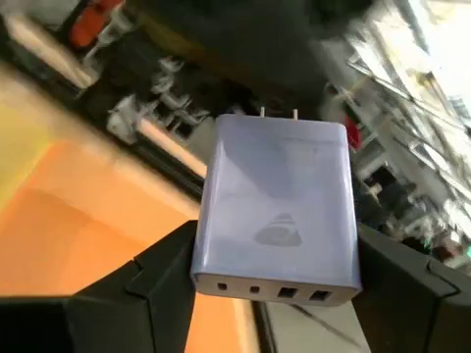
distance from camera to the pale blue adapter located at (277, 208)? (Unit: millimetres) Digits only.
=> 94
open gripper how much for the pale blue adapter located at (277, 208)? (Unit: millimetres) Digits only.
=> 45
